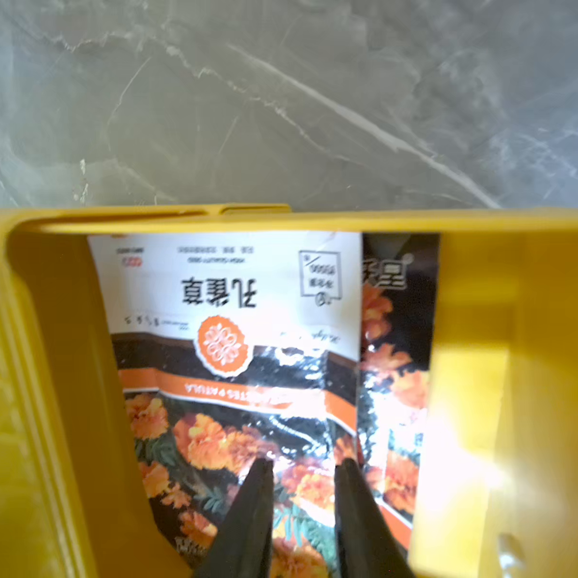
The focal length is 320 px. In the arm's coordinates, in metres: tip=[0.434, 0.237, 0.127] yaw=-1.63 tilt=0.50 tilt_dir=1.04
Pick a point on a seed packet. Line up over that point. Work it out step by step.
Seed packet: at (231, 311)
Going straight down, the gripper lands at: (341, 396)
Gap right in the picture: about -0.047 m
Gap up in the picture: about 0.030 m
Picture right, in the arm's axes = (cos(yaw), sin(yaw)) = (cos(-1.63), sin(-1.63)) = (-0.059, -0.998)
Picture up, in the arm's axes = (-sin(yaw), cos(yaw)) = (0.998, -0.059)
Move = gap right * picture right + gap up * picture up = -0.047 * (-0.059, -0.998) + 0.030 * (0.998, -0.059) = (0.033, 0.045) m
Goal = tip + move = (0.434, 0.237) + (0.033, 0.045) = (0.467, 0.282) m
Length of the move = sqrt(0.033^2 + 0.045^2) = 0.056 m
Already lined up (within 0.02 m)? 0.056 >= 0.02, so no
